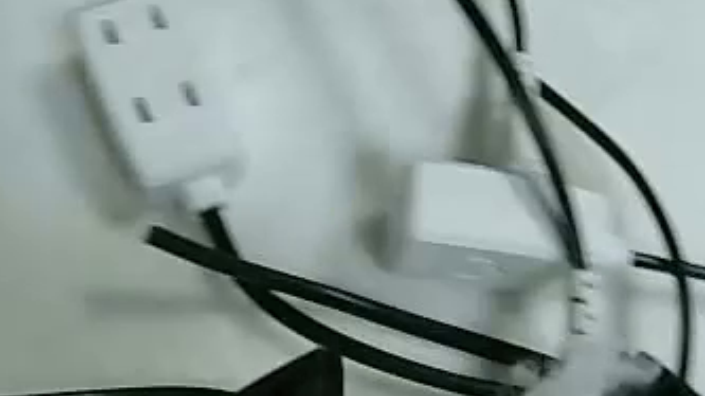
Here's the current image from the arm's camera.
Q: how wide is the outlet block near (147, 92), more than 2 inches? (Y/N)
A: N
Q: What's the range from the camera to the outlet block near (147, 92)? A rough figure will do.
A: 22 centimetres from the camera.
